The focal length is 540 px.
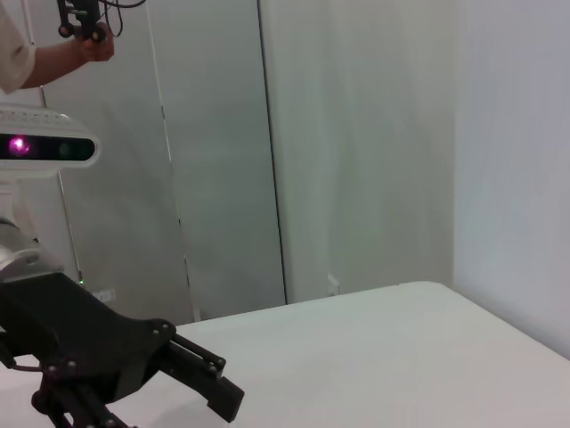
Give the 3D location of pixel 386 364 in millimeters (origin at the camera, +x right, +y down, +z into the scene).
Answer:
(99, 154, 560)

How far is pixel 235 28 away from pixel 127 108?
39.4 centimetres

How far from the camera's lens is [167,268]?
176.8cm

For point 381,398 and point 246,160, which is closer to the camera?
point 381,398

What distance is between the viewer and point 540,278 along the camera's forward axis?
1.910ft

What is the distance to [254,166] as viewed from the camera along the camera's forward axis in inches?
66.50

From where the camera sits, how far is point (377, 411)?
48.3cm

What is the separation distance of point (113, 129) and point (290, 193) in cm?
56.3

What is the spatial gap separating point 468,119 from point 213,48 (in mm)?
1088

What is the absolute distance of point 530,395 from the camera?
19.24 inches

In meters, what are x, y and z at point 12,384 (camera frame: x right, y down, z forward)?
(-0.289, 0.175, 0.565)

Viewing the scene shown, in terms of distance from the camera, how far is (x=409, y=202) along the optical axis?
3.103ft

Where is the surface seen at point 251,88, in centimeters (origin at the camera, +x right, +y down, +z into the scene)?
(-11.8, -38.1, 162.1)

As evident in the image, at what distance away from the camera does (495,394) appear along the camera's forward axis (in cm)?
49.5

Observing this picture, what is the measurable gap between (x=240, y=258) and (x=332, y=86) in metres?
0.80

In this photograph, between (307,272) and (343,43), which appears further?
(307,272)

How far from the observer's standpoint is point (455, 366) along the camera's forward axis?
21.45 inches

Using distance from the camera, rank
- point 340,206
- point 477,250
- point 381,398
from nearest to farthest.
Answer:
1. point 381,398
2. point 477,250
3. point 340,206

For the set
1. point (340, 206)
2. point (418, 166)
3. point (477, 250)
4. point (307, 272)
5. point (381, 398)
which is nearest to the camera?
point (381, 398)

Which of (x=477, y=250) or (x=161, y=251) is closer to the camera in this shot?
(x=477, y=250)

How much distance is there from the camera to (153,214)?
1.71 meters

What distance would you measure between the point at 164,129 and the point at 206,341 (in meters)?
1.12

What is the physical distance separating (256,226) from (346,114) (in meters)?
0.72
